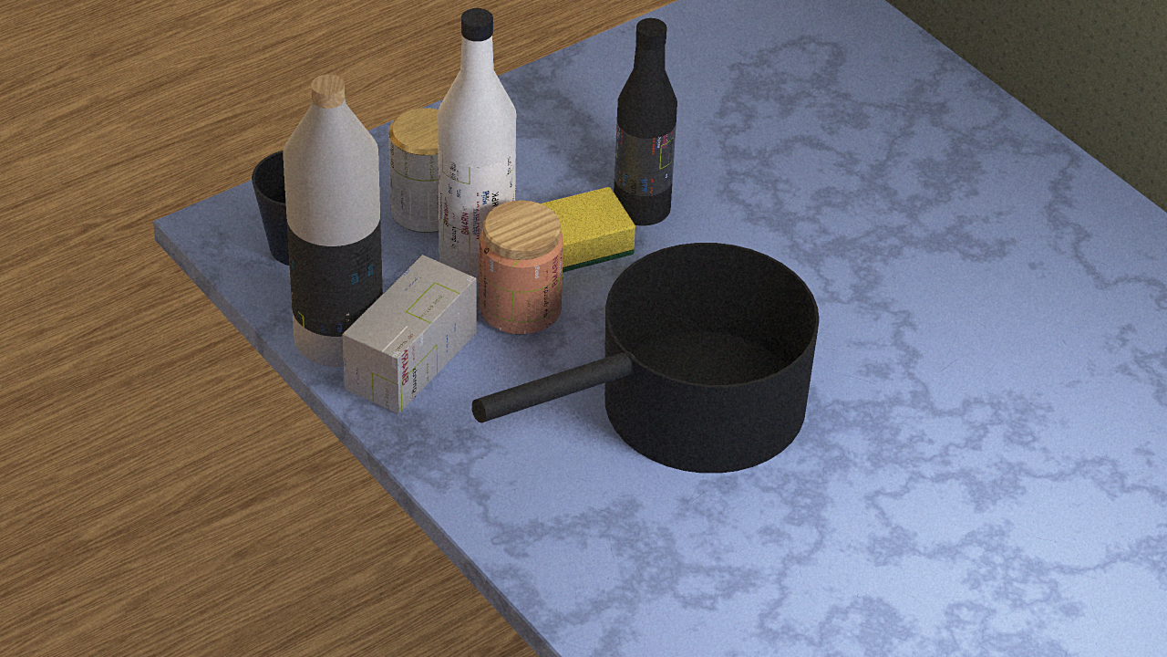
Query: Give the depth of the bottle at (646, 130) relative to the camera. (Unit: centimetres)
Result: Close to 279 cm.
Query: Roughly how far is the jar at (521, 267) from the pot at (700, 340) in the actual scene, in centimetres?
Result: It's about 20 cm.
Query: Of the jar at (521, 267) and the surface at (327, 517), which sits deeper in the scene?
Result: The surface at (327, 517) is farther.
